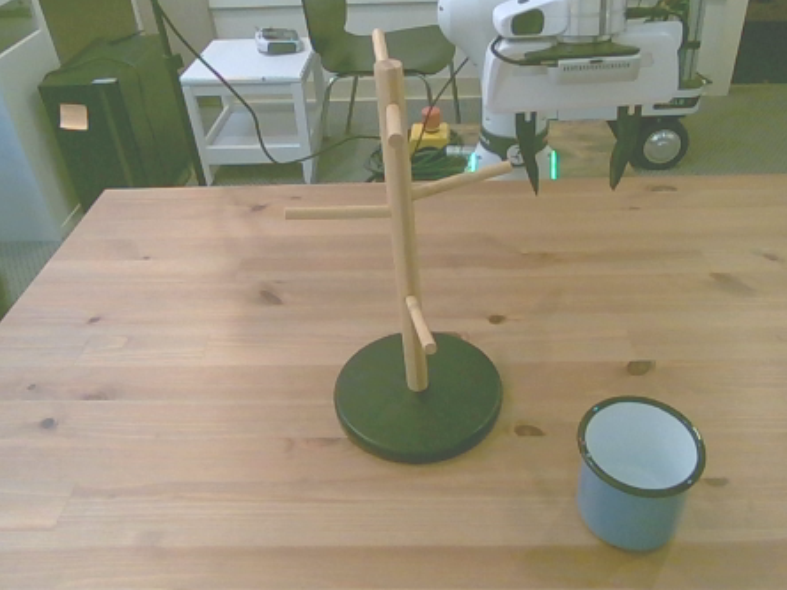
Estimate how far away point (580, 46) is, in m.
0.671
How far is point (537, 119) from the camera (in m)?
0.726
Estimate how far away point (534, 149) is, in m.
0.742
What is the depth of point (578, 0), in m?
0.639
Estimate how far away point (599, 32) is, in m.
0.653
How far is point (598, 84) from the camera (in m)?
0.701
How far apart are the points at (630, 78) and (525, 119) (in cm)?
11.2
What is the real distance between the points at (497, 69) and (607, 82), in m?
0.114
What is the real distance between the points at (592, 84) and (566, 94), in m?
0.028
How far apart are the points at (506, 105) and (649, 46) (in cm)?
15.1
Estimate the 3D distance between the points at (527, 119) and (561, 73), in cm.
5.9
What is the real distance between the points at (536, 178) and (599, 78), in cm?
12.5
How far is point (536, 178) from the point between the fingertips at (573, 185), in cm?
4.8
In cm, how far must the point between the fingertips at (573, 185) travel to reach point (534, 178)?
5.0
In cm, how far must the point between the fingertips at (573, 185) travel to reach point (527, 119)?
10.1
